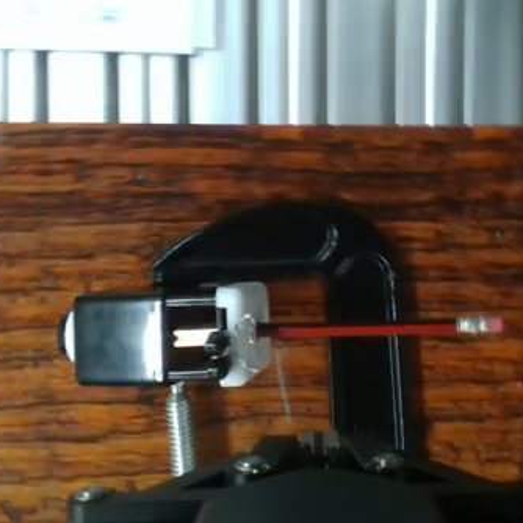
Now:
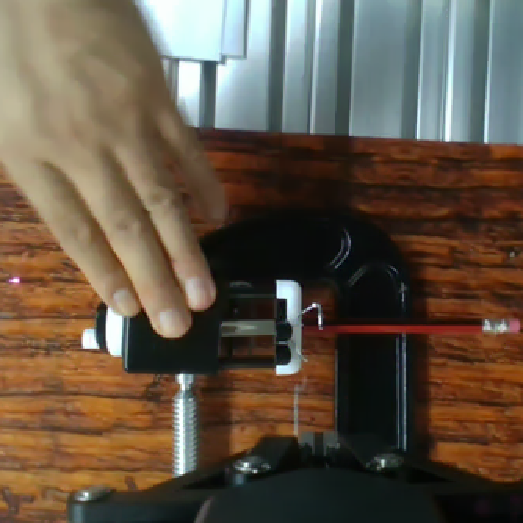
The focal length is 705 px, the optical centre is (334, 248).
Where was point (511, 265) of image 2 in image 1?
[497, 245]
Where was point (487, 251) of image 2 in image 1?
[473, 232]
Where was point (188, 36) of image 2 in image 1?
[157, 29]
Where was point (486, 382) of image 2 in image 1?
[478, 362]
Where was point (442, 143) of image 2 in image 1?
[424, 127]
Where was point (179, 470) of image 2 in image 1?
[178, 472]
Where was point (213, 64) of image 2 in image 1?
[186, 58]
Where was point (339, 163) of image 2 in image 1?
[319, 153]
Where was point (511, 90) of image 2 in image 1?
[489, 68]
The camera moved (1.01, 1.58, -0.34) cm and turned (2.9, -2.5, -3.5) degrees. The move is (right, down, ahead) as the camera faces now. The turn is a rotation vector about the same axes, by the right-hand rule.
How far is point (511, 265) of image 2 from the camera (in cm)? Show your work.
Same point in image 1: (497, 245)
Lens distortion: small
With the camera's turn undone = (497, 245) rotated by (-2.9, 2.5, 3.5) degrees = (529, 292)
Parallax in y = 292 - 265 = 27 px
Pixels from centre = 292 - 248 = 44 px
Depth = (focal length × move down - pixels from centre × move ahead) / parallax = (705 × 1.58 - 44 × (-0.34)) / 27 = (1113.9 - (-14.96)) / 27 = 1128.86 / 27 = 41.8 cm
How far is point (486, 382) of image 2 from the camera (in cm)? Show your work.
Same point in image 1: (478, 362)
Lens distortion: small
With the camera's turn undone = (478, 362) rotated by (-2.9, 2.5, 3.5) degrees = (503, 410)
Parallax in y = 410 - 382 = 28 px
Pixels from centre = 410 - 248 = 162 px
Depth = (focal length × move down - pixels from centre × move ahead) / parallax = (705 × 1.58 - 162 × (-0.34)) / 28 = (1113.9 - (-55.08)) / 28 = 1168.98 / 28 = 41.7 cm
